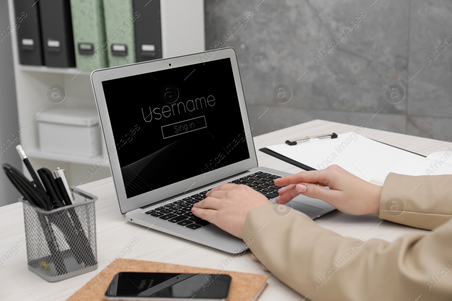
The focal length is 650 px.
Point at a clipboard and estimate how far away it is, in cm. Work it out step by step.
Location: (343, 155)
Edges: (260, 149), (424, 158)
Span in pixels = sqrt((424 - 260)^2 + (158 - 149)^2) = 164 px
Real span: about 29.7 cm
Distance = focal length * real span / span in pixels = 650 * 29.7 / 164 = 117.7 cm
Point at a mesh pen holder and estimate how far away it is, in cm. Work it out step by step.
Location: (61, 237)
Edges: (46, 279), (79, 190)
Span in pixels = sqrt((79 - 46)^2 + (279 - 190)^2) = 95 px
Real span: about 12.1 cm
Distance = focal length * real span / span in pixels = 650 * 12.1 / 95 = 82.8 cm
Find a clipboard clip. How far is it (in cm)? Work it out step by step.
Location: (310, 138)
Edges: (286, 142), (337, 134)
Span in pixels = sqrt((337 - 286)^2 + (142 - 134)^2) = 52 px
Real span: about 10.2 cm
Distance = focal length * real span / span in pixels = 650 * 10.2 / 52 = 127.5 cm
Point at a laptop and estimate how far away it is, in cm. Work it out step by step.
Location: (182, 143)
Edges: (125, 66), (243, 250)
Span in pixels = sqrt((243 - 125)^2 + (250 - 66)^2) = 219 px
Real span: about 33.7 cm
Distance = focal length * real span / span in pixels = 650 * 33.7 / 219 = 100.0 cm
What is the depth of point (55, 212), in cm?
81.4
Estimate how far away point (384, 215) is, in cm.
93.8
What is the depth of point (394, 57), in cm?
183.4
